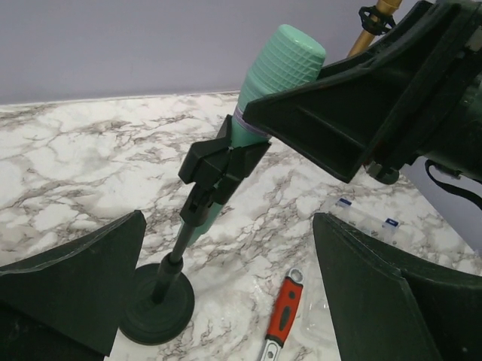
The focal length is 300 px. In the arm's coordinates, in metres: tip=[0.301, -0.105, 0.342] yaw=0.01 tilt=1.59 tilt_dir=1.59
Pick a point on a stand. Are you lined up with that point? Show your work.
Stand: at (160, 310)
Spot straight below the gripper: (158, 354)
Offset right in the image: about -0.009 m
Offset up in the image: about 0.050 m
Image right, in the arm's axes = (cos(yaw), sin(yaw)) = (cos(0.01), sin(0.01)) = (1.000, 0.010)
Image up, in the arm's axes = (-sin(yaw), cos(yaw)) = (-0.010, 1.000)
Move = offset right * image right + offset up * image up = -0.009 * (1.000, 0.010) + 0.050 * (-0.010, 1.000) = (-0.009, 0.050) m
New position = tip + move = (0.301, -0.105) + (-0.009, 0.050) = (0.292, -0.055) m
Length of the move = sqrt((-0.009)^2 + 0.050^2) = 0.051 m
Lined up (within 0.02 m)? 0.051 >= 0.02, so no
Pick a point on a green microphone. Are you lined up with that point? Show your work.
Green microphone: at (288, 63)
Spot straight below the gripper: (158, 354)
Offset right in the image: about 0.020 m
Offset up in the image: about 0.091 m
Image right, in the arm's axes = (cos(yaw), sin(yaw)) = (cos(0.01), sin(0.01)) = (1.000, 0.010)
Image up, in the arm's axes = (-sin(yaw), cos(yaw)) = (-0.010, 1.000)
Move = offset right * image right + offset up * image up = 0.020 * (1.000, 0.010) + 0.091 * (-0.010, 1.000) = (0.019, 0.091) m
New position = tip + move = (0.301, -0.105) + (0.019, 0.091) = (0.320, -0.014) m
Length of the move = sqrt(0.019^2 + 0.091^2) = 0.093 m
Lined up (within 0.02 m)? 0.093 >= 0.02, so no
